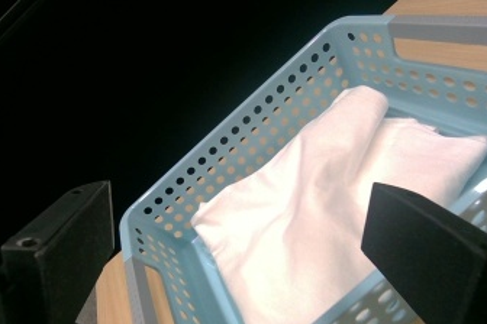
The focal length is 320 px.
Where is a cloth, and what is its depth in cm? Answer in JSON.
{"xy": [326, 195], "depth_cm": 23.9}
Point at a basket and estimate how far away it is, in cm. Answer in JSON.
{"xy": [219, 180], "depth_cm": 33.4}
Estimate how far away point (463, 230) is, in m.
0.07
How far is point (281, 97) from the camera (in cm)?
31.8
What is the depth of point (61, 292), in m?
0.07
